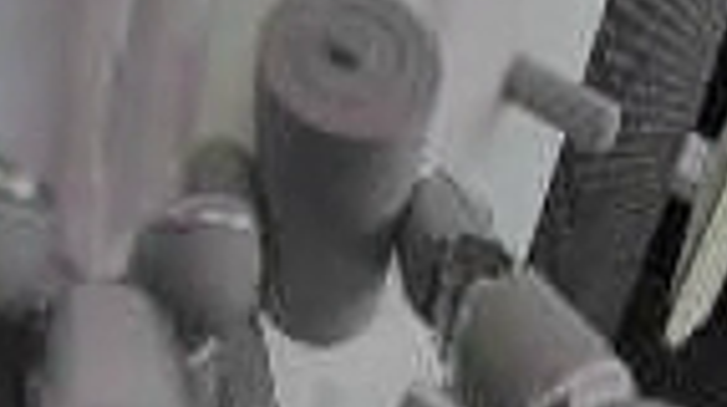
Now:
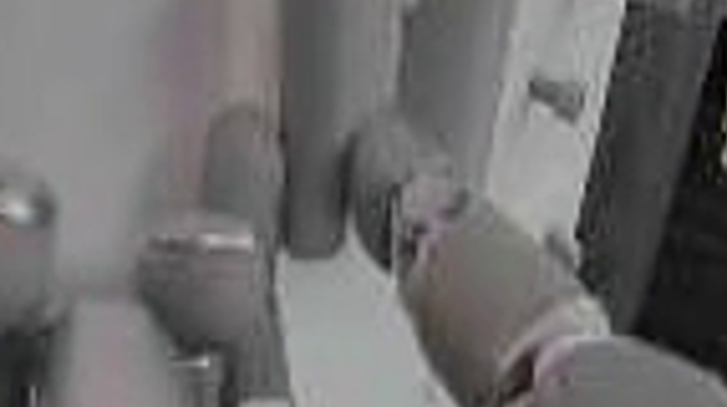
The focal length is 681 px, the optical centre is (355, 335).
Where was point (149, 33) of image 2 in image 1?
out of view
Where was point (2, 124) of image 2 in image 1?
out of view
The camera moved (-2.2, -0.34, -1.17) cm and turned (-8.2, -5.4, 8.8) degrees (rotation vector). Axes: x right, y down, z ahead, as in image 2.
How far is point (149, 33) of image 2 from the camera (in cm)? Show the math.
Same point in image 1: out of view, so can't triangulate
Depth ≈ 11.2 cm
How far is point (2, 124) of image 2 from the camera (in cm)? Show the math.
Same point in image 1: out of view, so can't triangulate
Depth ≈ 9.6 cm
